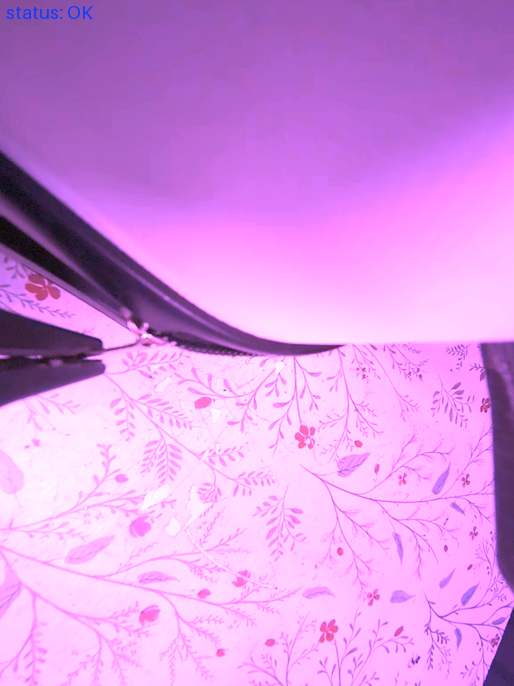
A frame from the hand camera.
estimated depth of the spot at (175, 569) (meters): 0.184
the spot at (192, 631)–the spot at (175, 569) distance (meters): 0.047
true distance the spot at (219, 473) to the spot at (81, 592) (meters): 0.093
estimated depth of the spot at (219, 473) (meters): 0.195
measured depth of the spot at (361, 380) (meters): 0.243
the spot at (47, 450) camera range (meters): 0.157
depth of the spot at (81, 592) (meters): 0.164
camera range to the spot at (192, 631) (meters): 0.188
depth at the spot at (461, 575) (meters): 0.301
